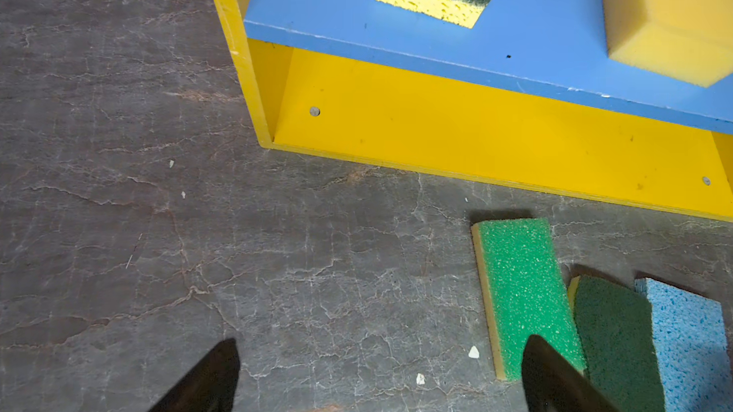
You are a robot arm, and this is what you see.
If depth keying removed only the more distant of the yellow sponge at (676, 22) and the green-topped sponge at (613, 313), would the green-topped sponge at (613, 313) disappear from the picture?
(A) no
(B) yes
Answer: (B)
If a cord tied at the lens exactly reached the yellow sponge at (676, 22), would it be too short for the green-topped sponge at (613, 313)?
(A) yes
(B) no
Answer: (A)
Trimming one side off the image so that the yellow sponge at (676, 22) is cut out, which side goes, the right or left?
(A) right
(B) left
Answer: (A)
